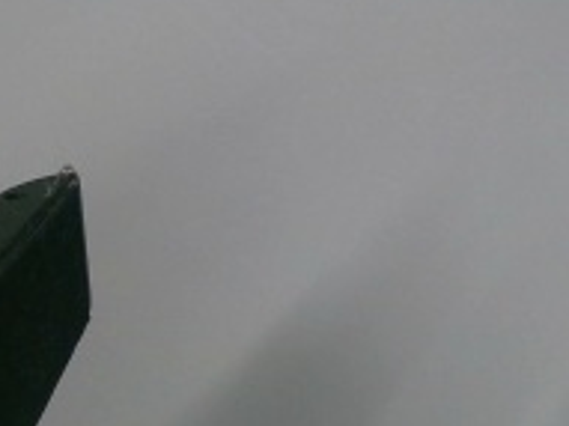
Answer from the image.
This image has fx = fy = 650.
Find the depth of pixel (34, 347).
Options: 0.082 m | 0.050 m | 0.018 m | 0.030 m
0.082 m

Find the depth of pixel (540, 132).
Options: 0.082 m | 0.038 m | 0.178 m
0.178 m

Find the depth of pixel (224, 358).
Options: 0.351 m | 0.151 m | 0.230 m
0.151 m

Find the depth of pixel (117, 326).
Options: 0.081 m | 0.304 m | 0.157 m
0.157 m

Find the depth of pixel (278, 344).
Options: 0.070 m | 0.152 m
0.152 m

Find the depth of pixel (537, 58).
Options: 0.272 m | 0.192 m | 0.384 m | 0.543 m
0.192 m

